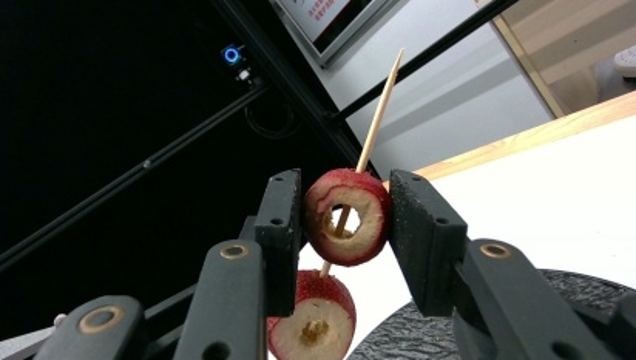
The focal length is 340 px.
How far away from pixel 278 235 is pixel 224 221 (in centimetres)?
125.4

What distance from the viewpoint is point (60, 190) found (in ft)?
3.375

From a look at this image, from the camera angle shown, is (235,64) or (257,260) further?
(235,64)

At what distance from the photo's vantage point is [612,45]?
1.063 m

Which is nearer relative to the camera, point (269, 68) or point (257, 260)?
point (257, 260)

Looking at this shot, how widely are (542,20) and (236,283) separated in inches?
55.92

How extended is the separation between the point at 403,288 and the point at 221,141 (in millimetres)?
1151

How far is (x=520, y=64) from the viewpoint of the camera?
1.193 meters

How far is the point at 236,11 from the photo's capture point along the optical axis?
1.333m

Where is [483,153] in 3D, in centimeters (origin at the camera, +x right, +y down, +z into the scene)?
(21.6, -3.4, 43.4)

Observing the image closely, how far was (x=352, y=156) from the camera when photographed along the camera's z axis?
148.4 cm

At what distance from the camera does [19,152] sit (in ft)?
3.273

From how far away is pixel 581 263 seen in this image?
20.1cm

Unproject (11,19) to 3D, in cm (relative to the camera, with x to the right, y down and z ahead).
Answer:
(-95.0, -49.8, 104.0)

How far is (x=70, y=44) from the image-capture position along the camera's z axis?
111.3cm

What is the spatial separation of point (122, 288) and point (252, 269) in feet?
3.975

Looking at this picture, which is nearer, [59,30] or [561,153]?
[561,153]
